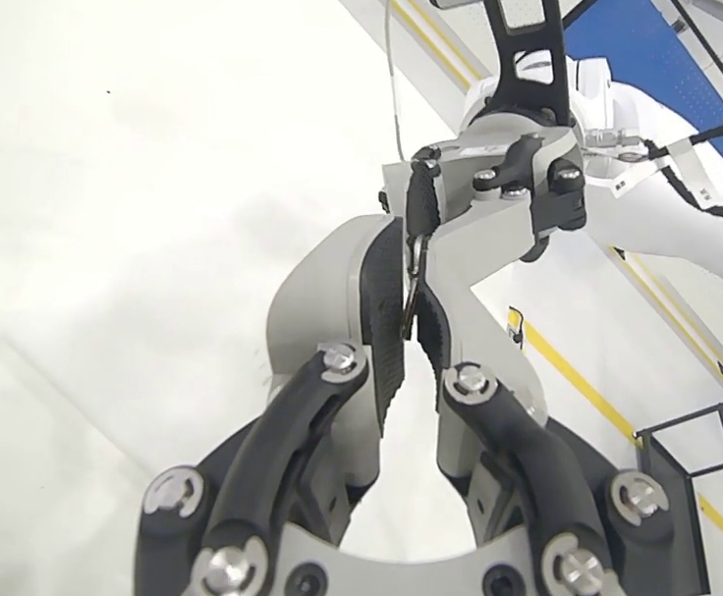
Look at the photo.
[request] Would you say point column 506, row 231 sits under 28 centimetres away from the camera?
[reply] Yes
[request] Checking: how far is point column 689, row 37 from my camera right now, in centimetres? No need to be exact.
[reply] Roughly 244 centimetres.
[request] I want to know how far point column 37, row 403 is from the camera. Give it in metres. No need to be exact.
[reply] That's 0.21 metres.
